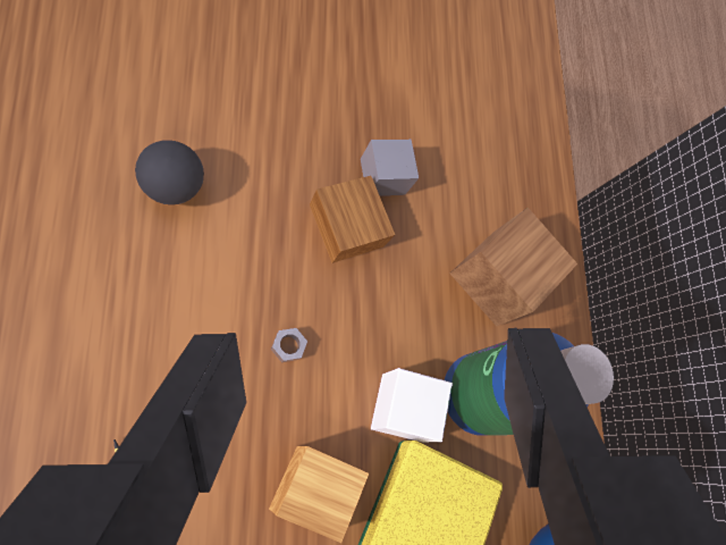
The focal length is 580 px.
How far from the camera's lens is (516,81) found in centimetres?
49.2

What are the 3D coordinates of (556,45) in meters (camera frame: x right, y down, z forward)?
(0.175, -0.205, 0.516)

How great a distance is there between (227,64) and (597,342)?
0.790m

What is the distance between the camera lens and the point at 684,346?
78.7 centimetres

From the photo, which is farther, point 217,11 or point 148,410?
point 217,11

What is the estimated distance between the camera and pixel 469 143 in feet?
1.514

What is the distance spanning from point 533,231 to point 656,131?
1.666 m

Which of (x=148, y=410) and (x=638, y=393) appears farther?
(x=638, y=393)

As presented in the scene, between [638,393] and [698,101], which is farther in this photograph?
[698,101]

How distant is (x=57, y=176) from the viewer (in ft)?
1.225

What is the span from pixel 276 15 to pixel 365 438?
318mm

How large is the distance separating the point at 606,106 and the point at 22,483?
5.979 feet

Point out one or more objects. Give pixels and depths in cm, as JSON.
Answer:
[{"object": "sponge", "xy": [431, 501], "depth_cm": 35.1}, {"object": "cube", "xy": [514, 268], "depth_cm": 38.0}, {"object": "block", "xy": [412, 405], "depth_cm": 35.3}, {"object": "ball", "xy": [169, 172], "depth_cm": 35.3}, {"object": "nut", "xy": [288, 334], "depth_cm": 37.3}, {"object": "bottle", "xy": [487, 385], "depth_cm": 33.5}]

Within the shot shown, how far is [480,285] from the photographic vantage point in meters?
0.404

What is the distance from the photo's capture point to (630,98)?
70.58 inches

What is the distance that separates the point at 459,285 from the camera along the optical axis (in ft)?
1.395

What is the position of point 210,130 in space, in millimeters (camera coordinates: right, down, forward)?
(-104, -98, 408)

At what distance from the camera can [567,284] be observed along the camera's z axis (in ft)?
1.476
